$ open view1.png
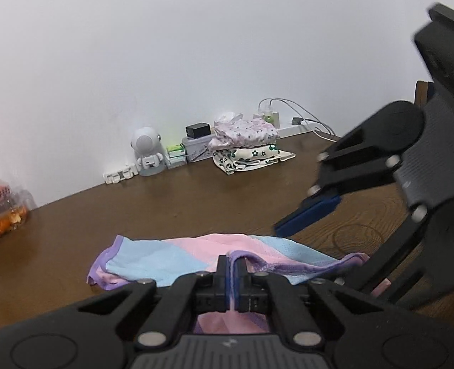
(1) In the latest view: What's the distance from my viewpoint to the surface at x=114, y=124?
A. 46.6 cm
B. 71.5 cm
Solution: B
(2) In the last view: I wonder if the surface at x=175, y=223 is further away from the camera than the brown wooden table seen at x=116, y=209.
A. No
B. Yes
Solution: A
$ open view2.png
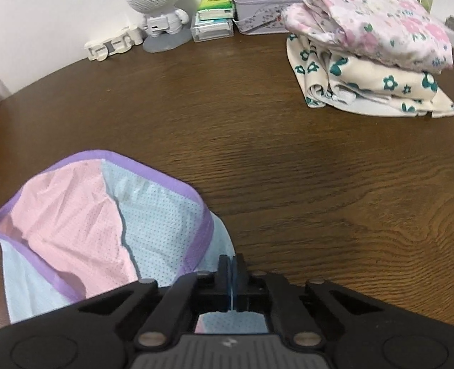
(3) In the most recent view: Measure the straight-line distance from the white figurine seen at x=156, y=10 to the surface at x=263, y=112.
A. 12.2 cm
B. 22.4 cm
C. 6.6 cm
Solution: B
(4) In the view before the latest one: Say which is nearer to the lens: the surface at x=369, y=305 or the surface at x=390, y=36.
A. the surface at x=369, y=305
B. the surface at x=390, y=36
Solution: A
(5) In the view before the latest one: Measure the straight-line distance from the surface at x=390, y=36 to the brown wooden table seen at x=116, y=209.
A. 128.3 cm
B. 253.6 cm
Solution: A
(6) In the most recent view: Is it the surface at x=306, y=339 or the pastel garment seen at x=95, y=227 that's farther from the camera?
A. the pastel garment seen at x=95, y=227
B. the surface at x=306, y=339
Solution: A
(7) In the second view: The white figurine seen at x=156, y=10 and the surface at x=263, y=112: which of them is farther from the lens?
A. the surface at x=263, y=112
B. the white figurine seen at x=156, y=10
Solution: B
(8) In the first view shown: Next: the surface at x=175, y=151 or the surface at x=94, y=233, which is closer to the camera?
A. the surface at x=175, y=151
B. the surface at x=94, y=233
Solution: B
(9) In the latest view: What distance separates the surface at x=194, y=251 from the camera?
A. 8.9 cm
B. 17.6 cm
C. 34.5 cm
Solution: B
